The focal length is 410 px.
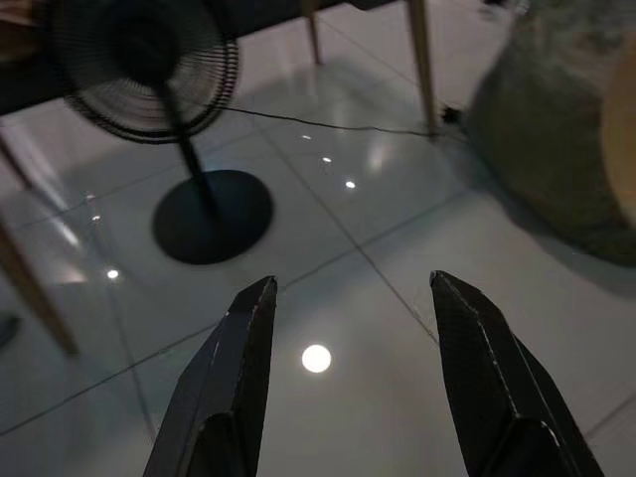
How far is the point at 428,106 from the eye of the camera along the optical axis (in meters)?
1.105

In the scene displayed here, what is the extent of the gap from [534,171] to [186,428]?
3.204ft

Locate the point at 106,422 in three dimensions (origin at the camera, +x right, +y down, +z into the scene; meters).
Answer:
(-0.420, 0.360, 0.771)

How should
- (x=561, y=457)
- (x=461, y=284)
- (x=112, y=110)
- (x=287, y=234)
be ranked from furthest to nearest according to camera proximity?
(x=287, y=234) → (x=112, y=110) → (x=461, y=284) → (x=561, y=457)

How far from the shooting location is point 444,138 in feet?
3.774

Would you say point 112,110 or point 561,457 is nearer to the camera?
point 561,457

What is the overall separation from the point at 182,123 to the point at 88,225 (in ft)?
1.628

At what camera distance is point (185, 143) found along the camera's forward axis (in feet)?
2.800

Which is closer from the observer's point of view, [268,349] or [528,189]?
[268,349]

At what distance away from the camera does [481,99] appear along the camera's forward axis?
39.80 inches

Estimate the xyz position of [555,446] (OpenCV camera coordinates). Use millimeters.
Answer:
(35, 32, 62)

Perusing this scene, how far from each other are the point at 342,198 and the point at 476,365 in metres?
0.966

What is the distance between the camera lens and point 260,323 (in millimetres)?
93

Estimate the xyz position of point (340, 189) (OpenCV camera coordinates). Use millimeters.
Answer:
(42, -123, 1060)

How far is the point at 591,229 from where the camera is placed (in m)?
0.869

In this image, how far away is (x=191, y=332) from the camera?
83.5 cm

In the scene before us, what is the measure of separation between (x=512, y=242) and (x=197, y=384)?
0.946 meters

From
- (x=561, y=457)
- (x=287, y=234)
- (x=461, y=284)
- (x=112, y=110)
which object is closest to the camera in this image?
(x=561, y=457)

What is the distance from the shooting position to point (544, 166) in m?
0.866

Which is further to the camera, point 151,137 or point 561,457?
point 151,137

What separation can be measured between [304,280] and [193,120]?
0.400 m

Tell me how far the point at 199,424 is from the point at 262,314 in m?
0.035

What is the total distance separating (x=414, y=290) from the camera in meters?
0.858
